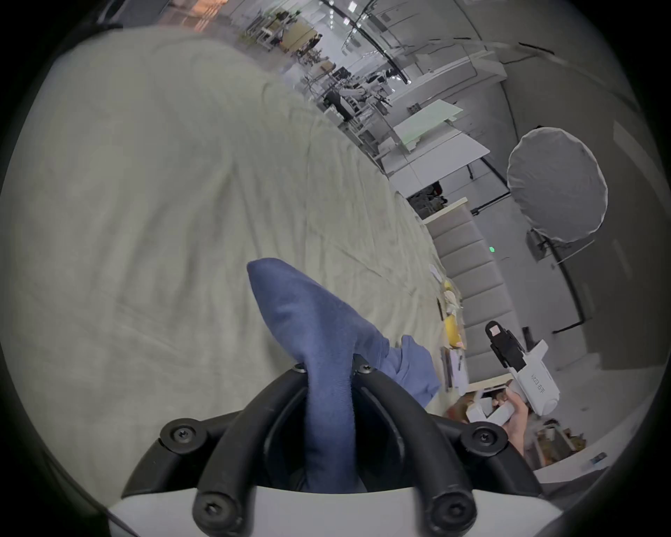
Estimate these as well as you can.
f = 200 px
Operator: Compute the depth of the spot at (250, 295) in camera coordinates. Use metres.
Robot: About 0.189 m
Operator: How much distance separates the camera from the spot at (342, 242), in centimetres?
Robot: About 36.5 cm
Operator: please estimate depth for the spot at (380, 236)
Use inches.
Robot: About 21.2 in
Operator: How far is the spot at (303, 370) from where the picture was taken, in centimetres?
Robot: About 8.8 cm
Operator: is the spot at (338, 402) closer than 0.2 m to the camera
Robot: Yes
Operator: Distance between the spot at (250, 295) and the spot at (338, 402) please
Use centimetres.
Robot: About 14.7 cm
